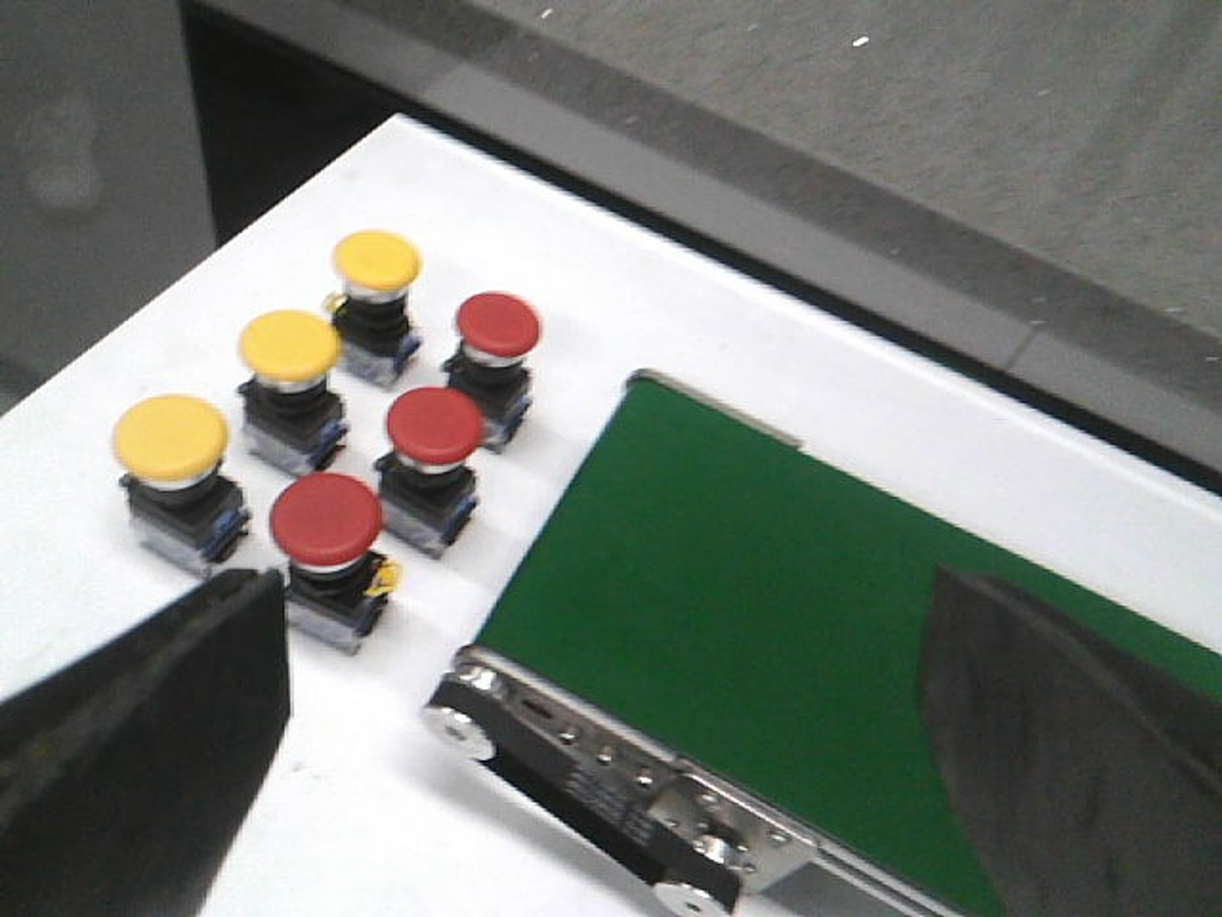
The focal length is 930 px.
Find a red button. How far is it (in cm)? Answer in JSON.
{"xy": [325, 516], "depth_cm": 32.7}
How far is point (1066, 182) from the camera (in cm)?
53.8
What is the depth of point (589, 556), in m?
0.348
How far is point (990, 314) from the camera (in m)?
0.529
